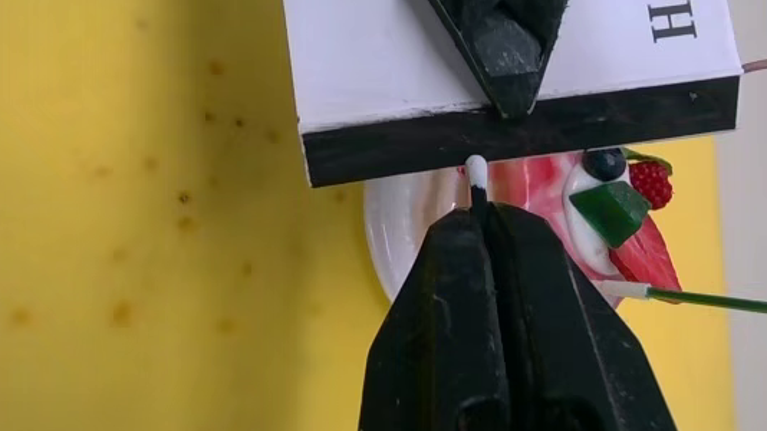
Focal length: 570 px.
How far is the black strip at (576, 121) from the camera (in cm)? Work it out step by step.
True size: about 9.3 cm
Endpoints: (306, 159), (737, 99)
Size in the image = sqrt((737 - 306)^2 + (159 - 99)^2) = 435 px
Distance from the camera = focal length * true size / size in the image = 570 * 9.3 / 435 = 12.2 cm
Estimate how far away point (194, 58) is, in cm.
18.5
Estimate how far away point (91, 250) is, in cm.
15.7
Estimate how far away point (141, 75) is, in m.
0.173
